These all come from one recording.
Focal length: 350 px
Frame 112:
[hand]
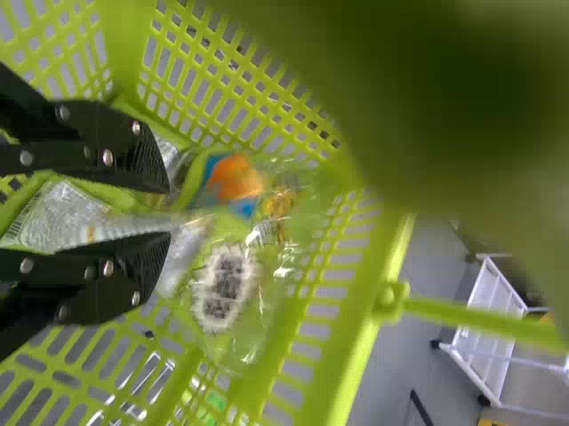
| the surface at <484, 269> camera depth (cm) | 168 |
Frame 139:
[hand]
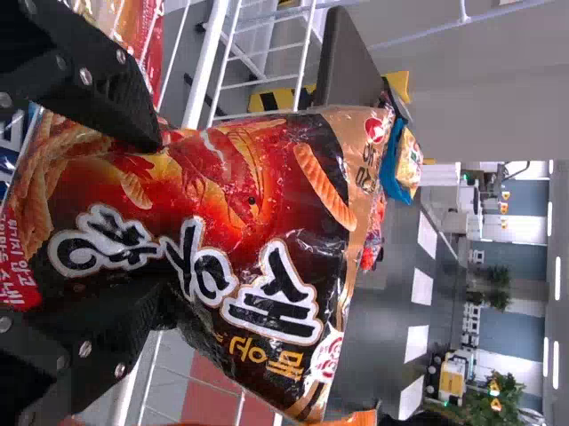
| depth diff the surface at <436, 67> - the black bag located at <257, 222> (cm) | 119 |
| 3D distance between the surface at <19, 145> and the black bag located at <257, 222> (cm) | 18 |
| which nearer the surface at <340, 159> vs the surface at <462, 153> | surface at <340, 159> |
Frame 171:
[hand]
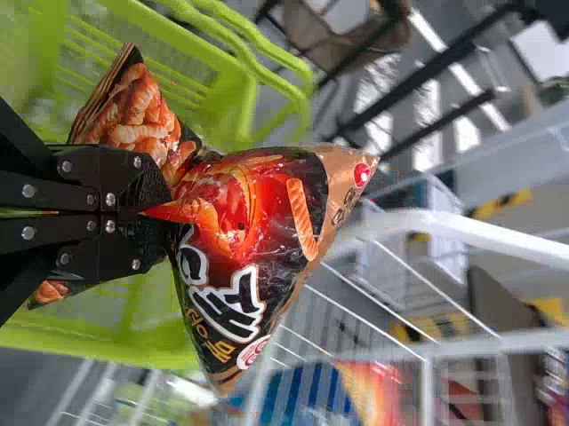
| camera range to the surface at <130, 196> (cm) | 14 |
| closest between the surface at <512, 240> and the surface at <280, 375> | surface at <512, 240> |
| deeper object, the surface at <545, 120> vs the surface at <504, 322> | surface at <545, 120> |
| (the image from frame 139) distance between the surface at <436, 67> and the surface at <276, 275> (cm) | 144 |
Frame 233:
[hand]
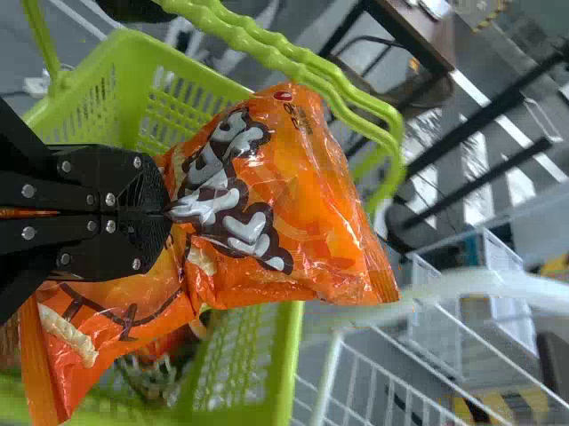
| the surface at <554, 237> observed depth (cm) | 178 |
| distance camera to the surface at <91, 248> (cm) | 13 |
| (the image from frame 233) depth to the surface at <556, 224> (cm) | 181 |
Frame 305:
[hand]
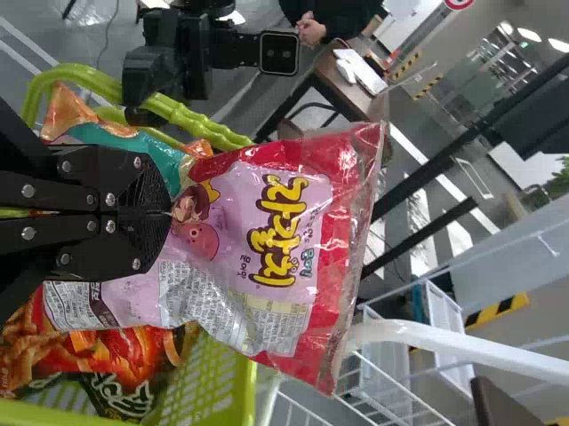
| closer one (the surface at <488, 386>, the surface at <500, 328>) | surface at <488, 386> |
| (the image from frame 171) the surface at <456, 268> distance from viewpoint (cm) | 158 |
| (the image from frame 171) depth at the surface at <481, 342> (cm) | 43 |
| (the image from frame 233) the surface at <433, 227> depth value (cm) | 233 |
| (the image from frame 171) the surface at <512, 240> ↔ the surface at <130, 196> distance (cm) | 28 |
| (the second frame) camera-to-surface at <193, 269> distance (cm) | 15 |
